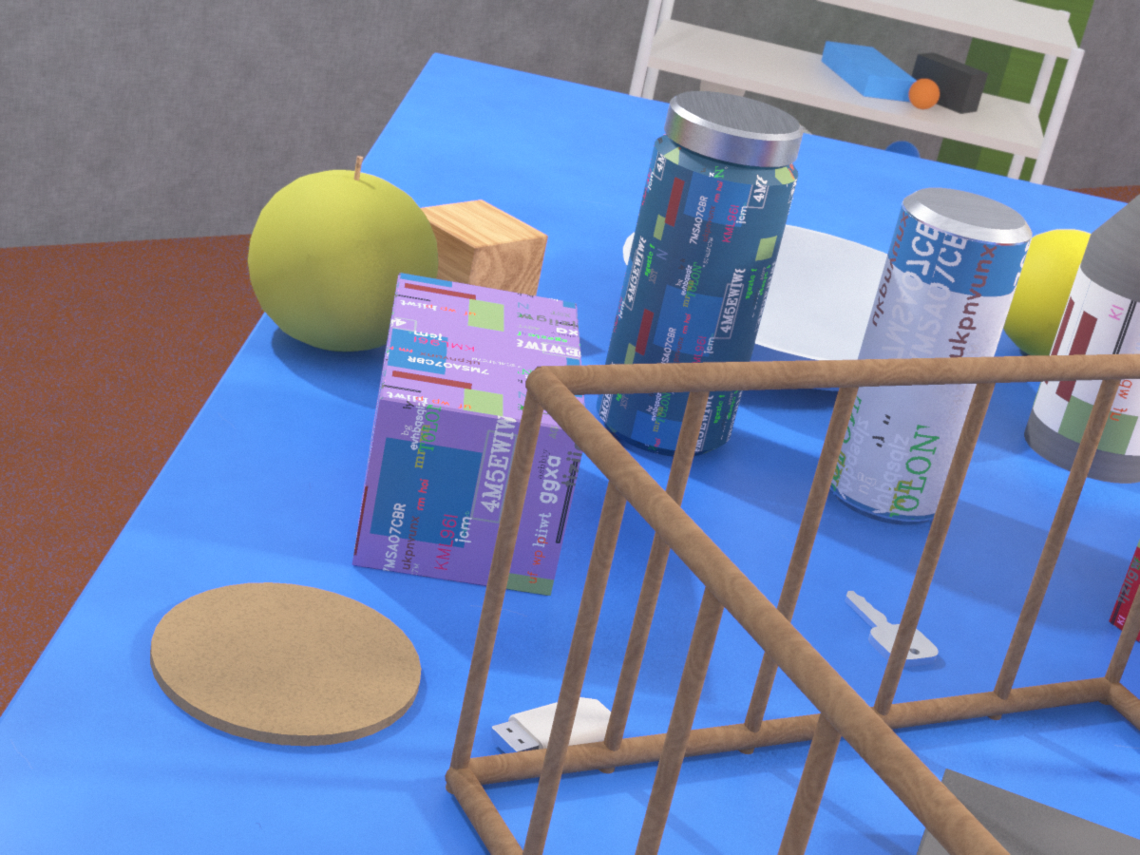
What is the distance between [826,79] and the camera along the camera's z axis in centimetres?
271.3

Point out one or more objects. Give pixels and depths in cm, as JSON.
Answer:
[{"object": "can", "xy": [927, 315], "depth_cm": 74.7}, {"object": "box", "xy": [465, 435], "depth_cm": 65.2}]

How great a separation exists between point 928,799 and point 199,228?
302.4 cm

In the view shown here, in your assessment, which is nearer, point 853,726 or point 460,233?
point 853,726

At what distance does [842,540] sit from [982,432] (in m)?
0.161

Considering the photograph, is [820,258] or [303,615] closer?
[303,615]

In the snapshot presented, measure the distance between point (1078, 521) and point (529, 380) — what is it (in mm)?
402

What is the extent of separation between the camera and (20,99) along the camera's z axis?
9.749 feet

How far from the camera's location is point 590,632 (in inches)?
19.27

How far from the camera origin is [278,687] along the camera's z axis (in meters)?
0.592

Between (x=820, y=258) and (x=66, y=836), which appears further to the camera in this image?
(x=820, y=258)

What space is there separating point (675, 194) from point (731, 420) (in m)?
0.108

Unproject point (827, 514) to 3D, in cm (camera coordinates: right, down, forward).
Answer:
(10.8, 3.6, 78.6)

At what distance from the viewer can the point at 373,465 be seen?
2.152 feet

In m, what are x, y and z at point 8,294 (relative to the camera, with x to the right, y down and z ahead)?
(-0.873, -0.207, 2.918)

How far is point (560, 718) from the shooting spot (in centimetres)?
50.1

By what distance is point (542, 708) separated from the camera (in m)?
0.604

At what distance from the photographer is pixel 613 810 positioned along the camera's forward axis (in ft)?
1.887
